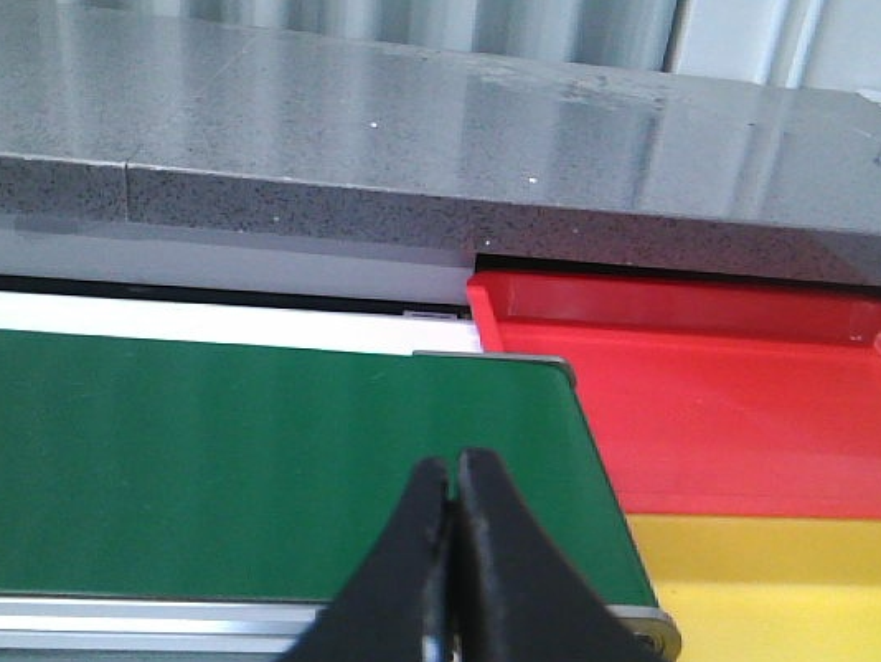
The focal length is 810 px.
<question>How much lateral travel brings the tool tip in line with the red tray seen at (718, 397)?</question>
<answer>That's 0.164 m to the right.</answer>
<question>How far in front of the tool tip does the red tray seen at (718, 397) sit along the gripper's axis, ignoring sideways offset?</question>
<answer>0.361 m from the fingertips.</answer>
